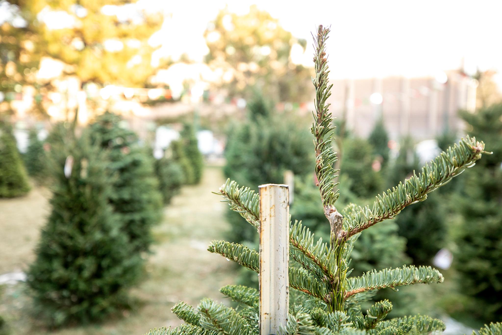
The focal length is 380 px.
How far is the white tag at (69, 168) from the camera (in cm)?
414.8
